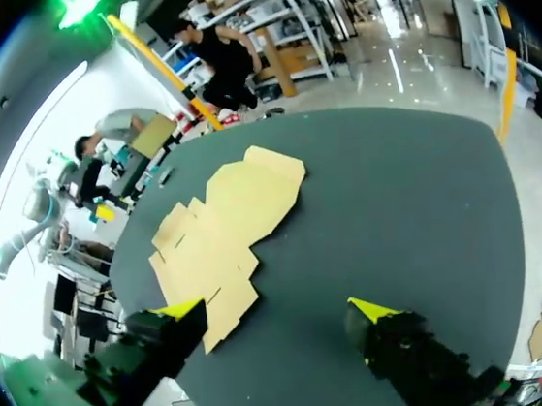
- lens-to-point column 336, row 344 distance: 19.2 cm
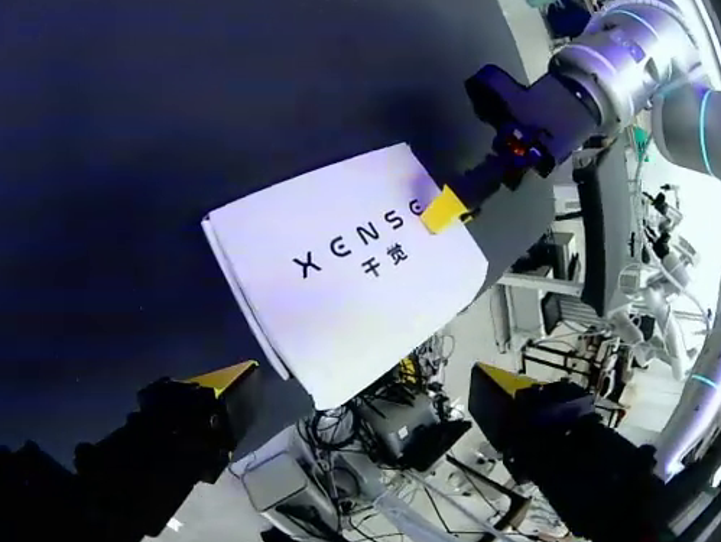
- lens-to-point column 623, row 223 distance: 125.1 cm
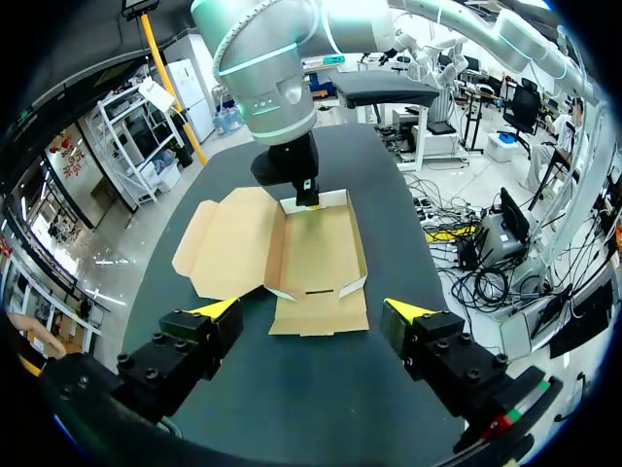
- lens-to-point column 299, row 142 distance: 27.1 cm
